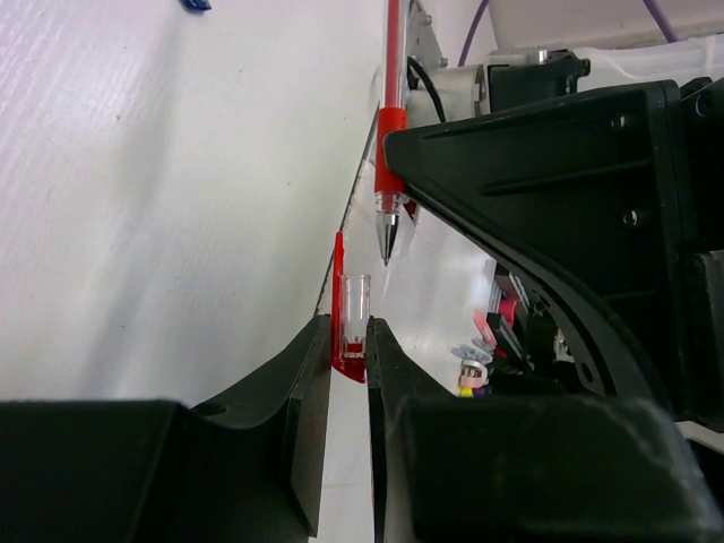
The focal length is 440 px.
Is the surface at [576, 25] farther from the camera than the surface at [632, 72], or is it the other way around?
The surface at [576, 25] is the farther one.
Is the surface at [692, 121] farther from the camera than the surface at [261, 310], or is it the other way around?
The surface at [261, 310] is the farther one.
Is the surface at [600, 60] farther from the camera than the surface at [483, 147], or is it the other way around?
The surface at [600, 60] is the farther one.
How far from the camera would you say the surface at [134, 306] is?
Somewhere near 22.7 cm.
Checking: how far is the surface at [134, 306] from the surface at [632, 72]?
It's about 39.5 cm.
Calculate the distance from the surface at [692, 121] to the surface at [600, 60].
My estimate is 27.9 cm.
